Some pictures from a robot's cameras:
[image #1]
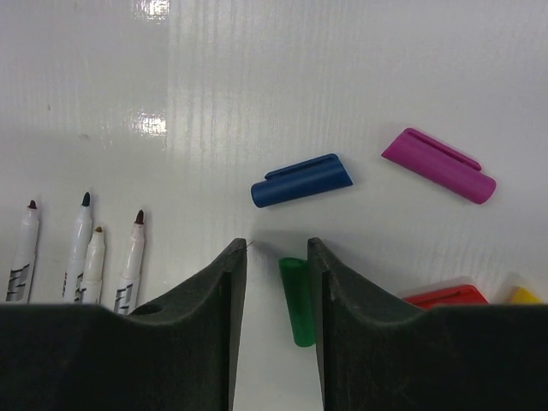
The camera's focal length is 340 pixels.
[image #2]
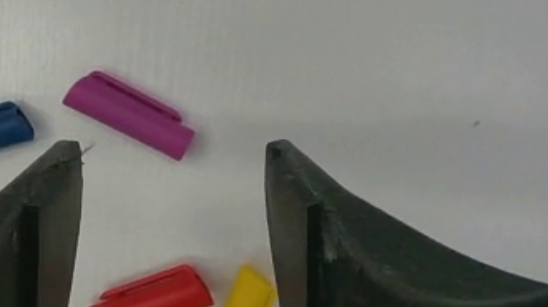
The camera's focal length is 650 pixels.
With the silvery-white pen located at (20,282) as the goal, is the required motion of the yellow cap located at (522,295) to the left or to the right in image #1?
left
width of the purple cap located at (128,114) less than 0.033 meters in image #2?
yes
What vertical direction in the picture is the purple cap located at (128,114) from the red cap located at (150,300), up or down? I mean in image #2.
up
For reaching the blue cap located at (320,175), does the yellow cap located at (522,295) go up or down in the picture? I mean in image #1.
up
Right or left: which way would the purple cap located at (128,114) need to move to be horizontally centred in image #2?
right
